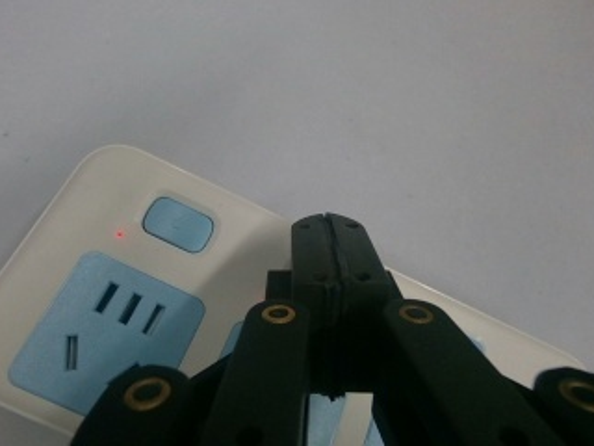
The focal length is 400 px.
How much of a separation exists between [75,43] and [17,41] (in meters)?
0.020

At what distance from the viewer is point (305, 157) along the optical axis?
16.0 centimetres

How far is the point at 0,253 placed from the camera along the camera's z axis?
0.125 m

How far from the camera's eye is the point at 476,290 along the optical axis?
159 mm

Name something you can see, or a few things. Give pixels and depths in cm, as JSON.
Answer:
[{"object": "power strip", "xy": [34, 307], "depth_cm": 9.5}, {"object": "small red light", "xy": [121, 233], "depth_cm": 10.6}]

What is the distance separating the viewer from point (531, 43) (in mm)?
214

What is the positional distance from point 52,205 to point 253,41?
11.0 cm

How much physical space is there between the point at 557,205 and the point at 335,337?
0.496 ft

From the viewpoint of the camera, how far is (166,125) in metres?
0.151

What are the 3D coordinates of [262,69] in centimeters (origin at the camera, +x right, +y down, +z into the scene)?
(-1.5, -6.4, 16.9)

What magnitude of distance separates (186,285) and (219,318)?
12 millimetres

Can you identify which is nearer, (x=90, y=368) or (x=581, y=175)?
(x=90, y=368)

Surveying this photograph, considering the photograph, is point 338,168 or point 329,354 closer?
point 329,354

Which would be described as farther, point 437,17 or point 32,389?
point 437,17

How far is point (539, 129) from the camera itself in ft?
0.639

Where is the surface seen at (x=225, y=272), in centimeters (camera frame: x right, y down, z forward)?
(-1.9, 1.3, 10.9)

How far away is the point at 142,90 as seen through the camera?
15.4cm

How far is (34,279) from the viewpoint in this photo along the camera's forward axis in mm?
97
